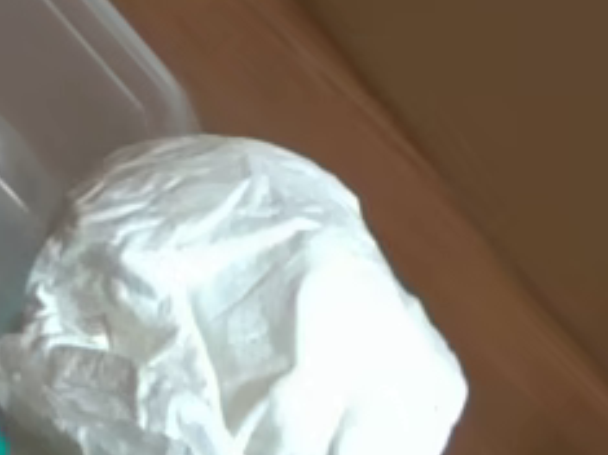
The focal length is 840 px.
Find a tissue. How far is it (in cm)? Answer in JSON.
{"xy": [223, 386], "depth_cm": 9.7}
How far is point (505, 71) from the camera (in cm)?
46.2
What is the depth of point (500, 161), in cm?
50.0
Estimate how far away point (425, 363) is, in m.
0.110
